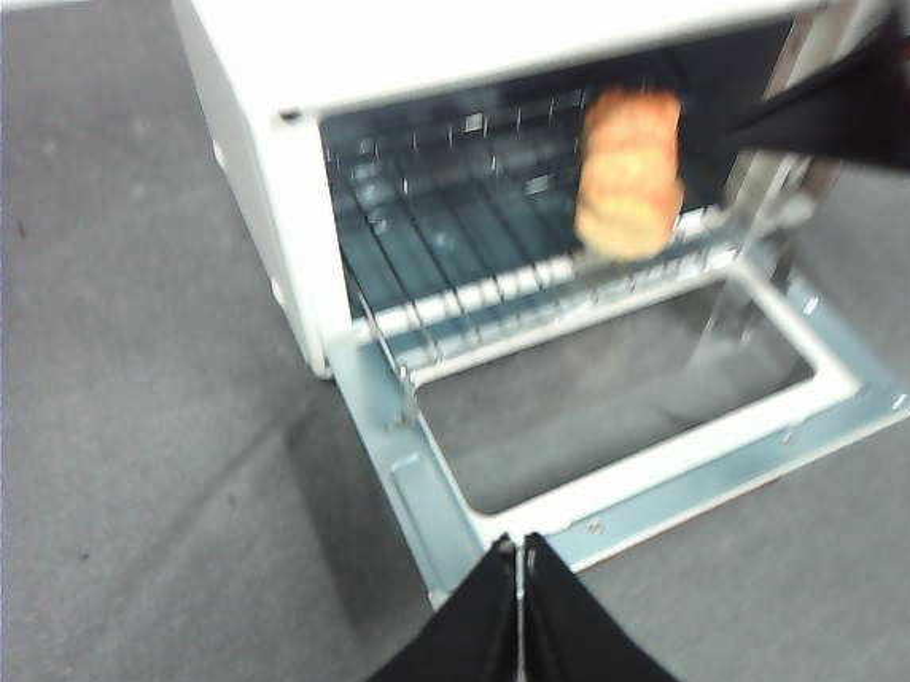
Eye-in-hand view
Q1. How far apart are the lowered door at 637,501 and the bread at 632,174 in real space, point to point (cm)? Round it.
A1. I get 17 centimeters.

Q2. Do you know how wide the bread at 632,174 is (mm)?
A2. 54 millimeters or so.

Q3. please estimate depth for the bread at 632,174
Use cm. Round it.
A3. Roughly 38 centimeters.

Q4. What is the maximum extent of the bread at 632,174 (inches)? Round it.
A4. Probably 4 inches.

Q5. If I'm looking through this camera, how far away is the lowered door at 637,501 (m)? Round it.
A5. Depth: 0.36 meters.

